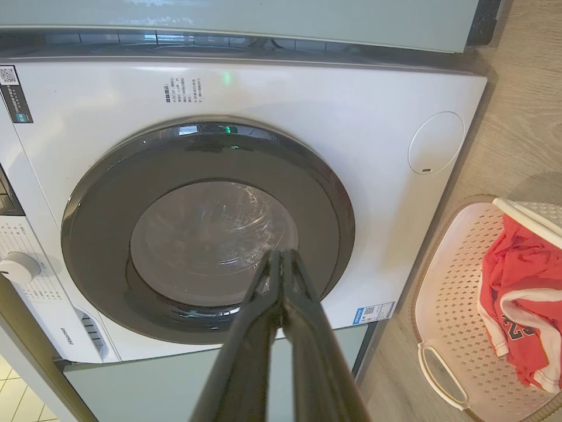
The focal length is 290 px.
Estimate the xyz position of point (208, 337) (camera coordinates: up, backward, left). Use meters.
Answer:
(-0.267, -0.607, 0.155)

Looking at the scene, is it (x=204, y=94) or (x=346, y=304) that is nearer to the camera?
(x=204, y=94)

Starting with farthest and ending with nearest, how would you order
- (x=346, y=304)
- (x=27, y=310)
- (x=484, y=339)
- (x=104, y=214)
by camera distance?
(x=346, y=304)
(x=27, y=310)
(x=484, y=339)
(x=104, y=214)

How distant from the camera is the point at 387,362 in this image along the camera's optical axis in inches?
34.97

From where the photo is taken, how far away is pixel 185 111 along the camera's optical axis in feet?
1.307

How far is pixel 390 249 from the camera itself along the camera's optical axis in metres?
0.631

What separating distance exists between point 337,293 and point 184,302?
13.34 inches

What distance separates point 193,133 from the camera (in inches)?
14.70

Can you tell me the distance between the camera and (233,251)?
1.864ft

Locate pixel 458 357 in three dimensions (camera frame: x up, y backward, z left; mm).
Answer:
(-243, -472, -293)

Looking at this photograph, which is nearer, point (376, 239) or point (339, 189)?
point (339, 189)

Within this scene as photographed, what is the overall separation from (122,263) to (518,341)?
0.617 metres

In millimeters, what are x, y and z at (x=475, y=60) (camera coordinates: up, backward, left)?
(263, -491, -338)

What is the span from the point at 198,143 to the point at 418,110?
0.357m

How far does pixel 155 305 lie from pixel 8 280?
255mm

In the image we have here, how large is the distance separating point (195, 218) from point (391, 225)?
0.386 meters

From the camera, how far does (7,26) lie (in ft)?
1.046

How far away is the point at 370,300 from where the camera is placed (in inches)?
28.12

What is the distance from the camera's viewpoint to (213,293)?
599 mm

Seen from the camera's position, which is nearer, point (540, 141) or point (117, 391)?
point (540, 141)

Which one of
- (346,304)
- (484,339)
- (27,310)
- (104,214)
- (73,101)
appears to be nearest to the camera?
(73,101)

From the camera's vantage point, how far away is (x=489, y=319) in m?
0.453

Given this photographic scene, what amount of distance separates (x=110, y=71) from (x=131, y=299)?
378 mm
